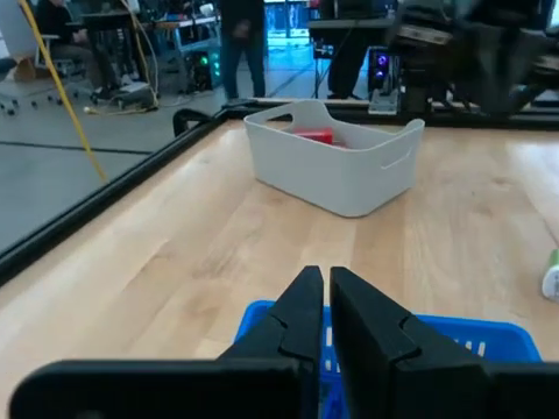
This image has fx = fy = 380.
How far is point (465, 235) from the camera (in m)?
0.379
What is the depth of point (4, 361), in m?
0.269
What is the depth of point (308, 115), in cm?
54.9
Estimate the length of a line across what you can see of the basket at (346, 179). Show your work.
Physical span ≈ 20.3 cm
Edge pixels: (249, 142), (413, 174)
Span in pixels = √((413 − 249)² + (174 − 142)²) = 167 px
